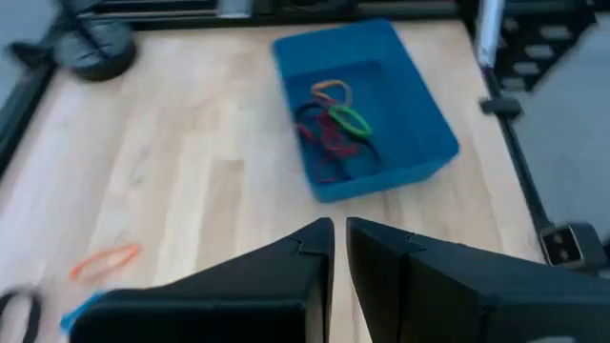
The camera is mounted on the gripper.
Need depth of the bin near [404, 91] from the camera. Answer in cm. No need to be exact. 47 centimeters
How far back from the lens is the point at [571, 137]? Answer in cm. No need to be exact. 139 centimeters
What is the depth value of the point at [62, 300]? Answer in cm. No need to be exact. 36 centimeters
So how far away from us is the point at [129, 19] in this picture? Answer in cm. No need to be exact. 56 centimeters
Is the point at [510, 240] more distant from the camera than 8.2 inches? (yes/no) yes
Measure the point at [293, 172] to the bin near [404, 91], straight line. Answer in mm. 216 millimeters
